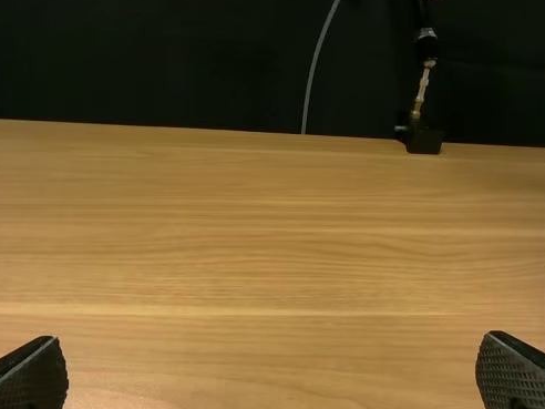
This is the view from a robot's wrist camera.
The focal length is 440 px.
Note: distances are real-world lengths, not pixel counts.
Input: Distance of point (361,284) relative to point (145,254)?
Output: 17.7 cm
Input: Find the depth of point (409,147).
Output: 59.6 cm
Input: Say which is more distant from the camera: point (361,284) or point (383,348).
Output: Point (361,284)
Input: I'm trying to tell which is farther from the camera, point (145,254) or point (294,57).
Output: Point (294,57)
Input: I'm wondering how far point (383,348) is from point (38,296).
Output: 24.2 cm
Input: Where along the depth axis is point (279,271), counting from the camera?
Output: 35.2 cm
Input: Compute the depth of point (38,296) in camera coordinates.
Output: 30.1 cm
